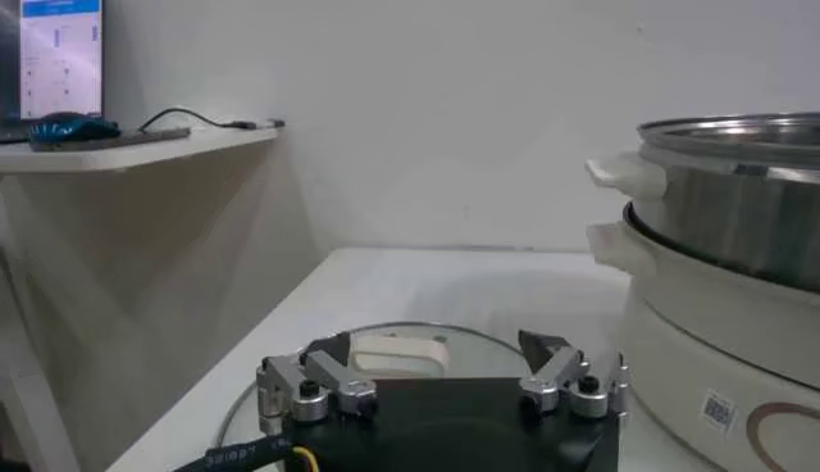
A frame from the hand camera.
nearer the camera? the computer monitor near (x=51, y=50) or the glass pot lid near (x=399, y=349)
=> glass pot lid
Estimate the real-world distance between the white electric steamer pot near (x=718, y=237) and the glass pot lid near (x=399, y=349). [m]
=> 0.221
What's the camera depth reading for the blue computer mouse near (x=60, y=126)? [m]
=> 0.479
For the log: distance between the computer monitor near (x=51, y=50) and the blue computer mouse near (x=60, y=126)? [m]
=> 0.372
